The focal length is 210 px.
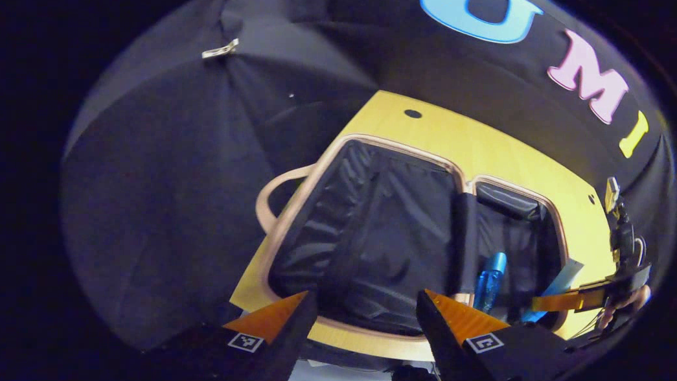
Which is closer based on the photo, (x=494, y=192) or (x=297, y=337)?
(x=297, y=337)

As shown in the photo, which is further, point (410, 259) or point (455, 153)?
point (455, 153)

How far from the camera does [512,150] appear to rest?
0.469m

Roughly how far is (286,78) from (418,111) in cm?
41.9

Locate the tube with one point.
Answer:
(559, 282)

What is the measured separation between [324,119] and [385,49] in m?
0.352

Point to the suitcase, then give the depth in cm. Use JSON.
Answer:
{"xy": [343, 159], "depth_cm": 34.0}

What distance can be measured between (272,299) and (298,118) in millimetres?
612

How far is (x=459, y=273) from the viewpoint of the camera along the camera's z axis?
0.206m

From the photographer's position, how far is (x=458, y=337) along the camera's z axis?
61 millimetres

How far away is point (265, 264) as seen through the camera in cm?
21.5

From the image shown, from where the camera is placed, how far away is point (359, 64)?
544 millimetres

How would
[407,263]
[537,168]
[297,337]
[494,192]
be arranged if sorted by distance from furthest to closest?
[537,168] → [494,192] → [407,263] → [297,337]

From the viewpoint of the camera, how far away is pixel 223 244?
0.611 m

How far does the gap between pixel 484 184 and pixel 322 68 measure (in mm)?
584

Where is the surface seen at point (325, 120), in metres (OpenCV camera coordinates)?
(-0.054, -0.287, 0.720)

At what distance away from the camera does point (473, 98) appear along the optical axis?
1.575ft

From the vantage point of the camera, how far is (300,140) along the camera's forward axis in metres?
0.708

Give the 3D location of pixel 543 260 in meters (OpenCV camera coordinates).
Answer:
(0.382, 0.147, 0.229)
